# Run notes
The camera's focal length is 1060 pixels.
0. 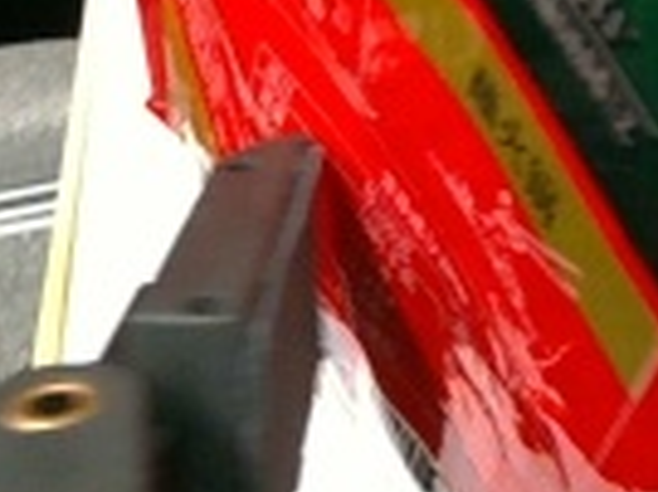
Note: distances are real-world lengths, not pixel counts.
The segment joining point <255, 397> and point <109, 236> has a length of 258 mm.
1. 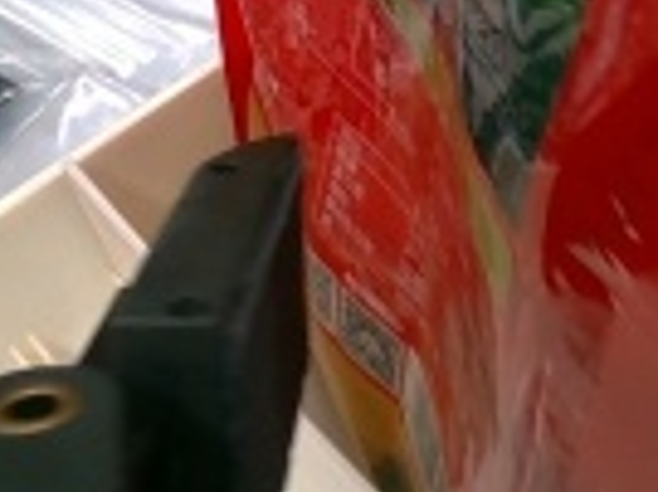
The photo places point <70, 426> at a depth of 68 mm.
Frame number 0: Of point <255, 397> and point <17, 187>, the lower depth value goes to point <255, 397>.
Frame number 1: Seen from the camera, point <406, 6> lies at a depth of 112 mm.
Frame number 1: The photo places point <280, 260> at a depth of 88 mm.
